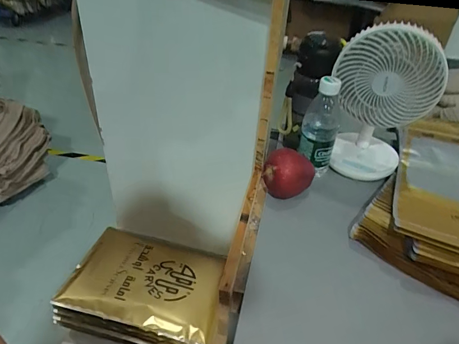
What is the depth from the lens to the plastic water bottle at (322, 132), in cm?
60.6
